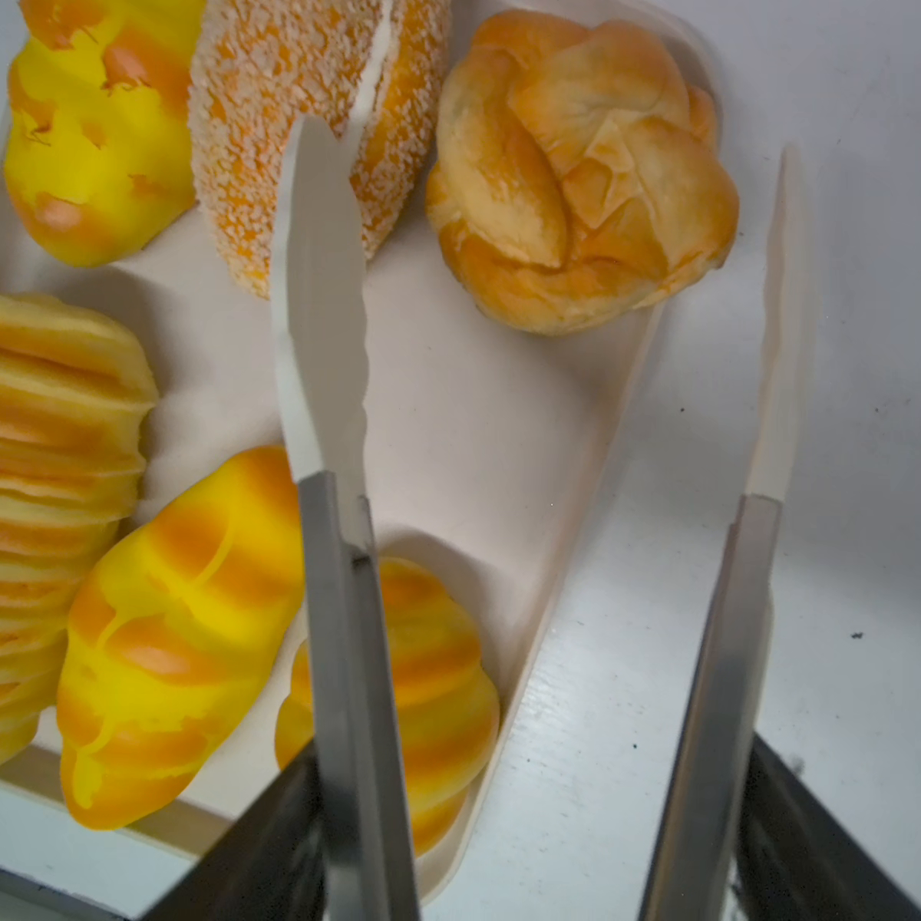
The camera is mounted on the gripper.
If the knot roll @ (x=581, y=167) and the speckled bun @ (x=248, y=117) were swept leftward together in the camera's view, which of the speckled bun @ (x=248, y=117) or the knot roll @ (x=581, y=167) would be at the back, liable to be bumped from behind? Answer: the knot roll
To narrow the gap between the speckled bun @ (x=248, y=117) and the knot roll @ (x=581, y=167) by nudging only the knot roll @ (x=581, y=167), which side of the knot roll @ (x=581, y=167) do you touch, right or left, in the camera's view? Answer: right
